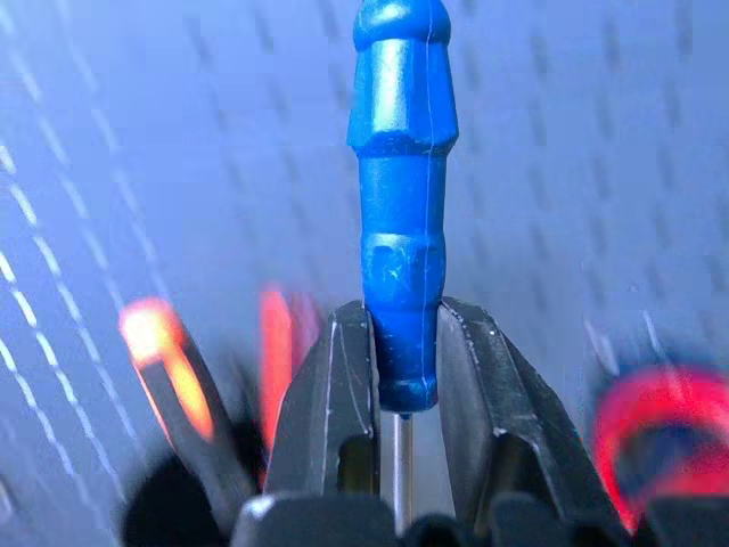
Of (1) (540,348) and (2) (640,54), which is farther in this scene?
(1) (540,348)

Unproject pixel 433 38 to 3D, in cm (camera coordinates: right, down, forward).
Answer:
(1.3, -4.5, 8.5)

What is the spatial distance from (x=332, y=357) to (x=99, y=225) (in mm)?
197

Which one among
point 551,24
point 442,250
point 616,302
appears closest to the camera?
point 442,250

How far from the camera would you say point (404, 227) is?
0.090 m

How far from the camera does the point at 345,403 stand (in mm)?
67

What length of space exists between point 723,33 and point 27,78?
10.95 inches

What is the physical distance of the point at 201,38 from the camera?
177 mm

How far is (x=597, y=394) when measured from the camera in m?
0.222

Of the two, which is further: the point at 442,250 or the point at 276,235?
the point at 276,235

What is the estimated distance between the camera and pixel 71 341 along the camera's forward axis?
9.93 inches

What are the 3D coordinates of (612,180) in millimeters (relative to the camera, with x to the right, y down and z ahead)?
(100, -39, 179)

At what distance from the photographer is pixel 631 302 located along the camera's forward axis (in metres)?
0.199

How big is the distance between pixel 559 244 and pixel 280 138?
0.127 metres

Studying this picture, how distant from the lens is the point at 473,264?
0.200 metres

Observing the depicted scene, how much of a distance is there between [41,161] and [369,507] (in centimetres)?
23.8

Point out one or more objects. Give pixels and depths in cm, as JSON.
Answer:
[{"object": "blue-handled screwdriver", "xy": [400, 218], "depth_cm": 9.0}]

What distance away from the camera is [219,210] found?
0.206 metres
